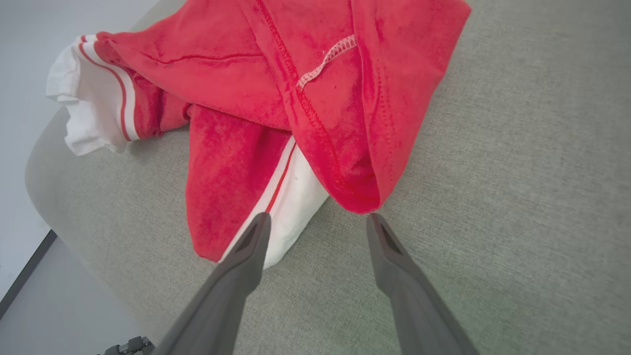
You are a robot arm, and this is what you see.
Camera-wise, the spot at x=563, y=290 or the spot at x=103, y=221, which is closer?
the spot at x=563, y=290

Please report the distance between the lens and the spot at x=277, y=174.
about 16.6 centimeters

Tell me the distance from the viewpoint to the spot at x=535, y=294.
about 12.6 centimeters

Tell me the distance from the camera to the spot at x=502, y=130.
about 16.4 centimeters

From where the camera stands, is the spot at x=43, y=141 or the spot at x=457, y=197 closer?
the spot at x=457, y=197

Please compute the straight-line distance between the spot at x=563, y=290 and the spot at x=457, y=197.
about 7.0 centimeters

